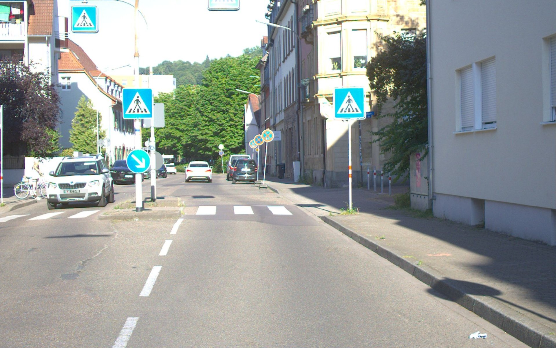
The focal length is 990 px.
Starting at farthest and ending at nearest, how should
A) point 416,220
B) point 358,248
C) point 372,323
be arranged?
1. point 416,220
2. point 358,248
3. point 372,323

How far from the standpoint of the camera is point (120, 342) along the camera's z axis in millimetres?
8042

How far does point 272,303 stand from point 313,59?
45.6 m

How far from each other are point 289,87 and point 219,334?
213 feet

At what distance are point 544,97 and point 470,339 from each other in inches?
305

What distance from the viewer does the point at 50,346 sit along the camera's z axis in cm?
783

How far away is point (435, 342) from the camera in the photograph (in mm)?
8166

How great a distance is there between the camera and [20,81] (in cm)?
5886

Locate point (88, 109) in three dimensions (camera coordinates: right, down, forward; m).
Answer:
(-14.61, -4.71, 77.32)

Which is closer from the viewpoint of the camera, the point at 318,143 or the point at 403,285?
the point at 403,285

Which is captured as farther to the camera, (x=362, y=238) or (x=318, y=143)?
(x=318, y=143)

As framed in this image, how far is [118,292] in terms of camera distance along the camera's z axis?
438 inches

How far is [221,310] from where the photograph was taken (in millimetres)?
9874

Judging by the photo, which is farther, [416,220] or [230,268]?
[416,220]

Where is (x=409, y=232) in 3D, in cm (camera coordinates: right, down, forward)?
(247, 114, 1847)

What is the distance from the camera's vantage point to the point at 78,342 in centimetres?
816

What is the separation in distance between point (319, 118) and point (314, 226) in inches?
1194

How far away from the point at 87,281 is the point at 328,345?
4.85m

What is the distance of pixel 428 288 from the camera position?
460 inches

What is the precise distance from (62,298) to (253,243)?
7311 millimetres

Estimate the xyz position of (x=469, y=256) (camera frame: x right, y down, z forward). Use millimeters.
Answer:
(2766, 1213, 14161)

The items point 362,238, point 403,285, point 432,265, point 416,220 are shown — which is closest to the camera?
point 403,285

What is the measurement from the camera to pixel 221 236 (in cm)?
1911
